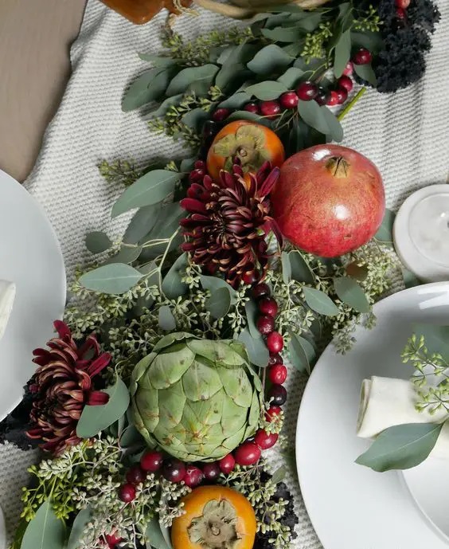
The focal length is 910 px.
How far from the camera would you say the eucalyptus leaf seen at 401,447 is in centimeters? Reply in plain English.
Approximately 70.9 centimetres.
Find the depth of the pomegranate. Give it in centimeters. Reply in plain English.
Maybe 72.8 centimetres.
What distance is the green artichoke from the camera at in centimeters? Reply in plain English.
Approximately 67.4 centimetres.
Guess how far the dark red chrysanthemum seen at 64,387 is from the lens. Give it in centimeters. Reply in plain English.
Estimated at 69.5 centimetres.
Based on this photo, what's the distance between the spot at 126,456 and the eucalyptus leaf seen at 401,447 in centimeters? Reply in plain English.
My estimate is 22.4 centimetres.
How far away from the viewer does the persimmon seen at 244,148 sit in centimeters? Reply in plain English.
Depth: 76.1 centimetres.
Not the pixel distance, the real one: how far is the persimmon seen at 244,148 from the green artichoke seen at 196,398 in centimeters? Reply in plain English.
Around 21.9 centimetres, point to point.
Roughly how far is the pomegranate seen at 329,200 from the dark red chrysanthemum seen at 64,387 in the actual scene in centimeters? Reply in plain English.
roughly 25.5 centimetres
